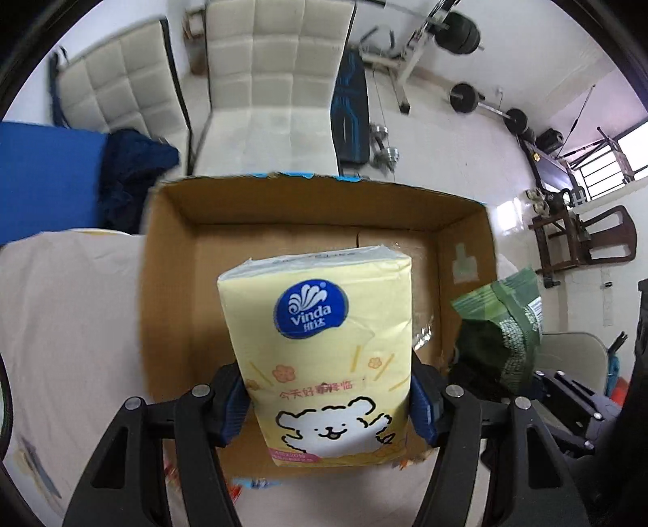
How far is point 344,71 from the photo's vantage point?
2.947 feet

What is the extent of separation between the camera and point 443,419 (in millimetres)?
68

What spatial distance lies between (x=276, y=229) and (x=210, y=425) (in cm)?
20.9

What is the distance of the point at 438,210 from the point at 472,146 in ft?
5.06

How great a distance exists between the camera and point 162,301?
17.0 centimetres

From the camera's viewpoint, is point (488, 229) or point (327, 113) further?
point (327, 113)

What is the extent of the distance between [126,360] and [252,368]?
0.726ft

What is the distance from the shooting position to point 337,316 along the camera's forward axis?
0.08m

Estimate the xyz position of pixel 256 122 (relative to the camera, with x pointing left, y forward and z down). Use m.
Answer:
(0.186, 0.553, -0.410)

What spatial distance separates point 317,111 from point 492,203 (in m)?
1.20

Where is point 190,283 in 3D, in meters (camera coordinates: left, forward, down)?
(0.133, 0.219, 0.006)

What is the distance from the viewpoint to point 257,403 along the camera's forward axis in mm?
86

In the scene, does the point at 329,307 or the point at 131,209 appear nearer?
the point at 329,307

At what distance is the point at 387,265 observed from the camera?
0.252ft

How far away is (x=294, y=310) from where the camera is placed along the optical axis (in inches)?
3.01

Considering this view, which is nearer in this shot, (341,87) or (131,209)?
(131,209)

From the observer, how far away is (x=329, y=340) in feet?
0.26

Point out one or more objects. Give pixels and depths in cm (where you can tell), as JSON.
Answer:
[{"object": "blue mat", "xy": [45, 178]}, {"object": "white table", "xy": [68, 324]}, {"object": "open cardboard box", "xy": [324, 202], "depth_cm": 21.3}, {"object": "yellow Vinda tissue pack", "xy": [324, 344], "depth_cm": 7.9}]
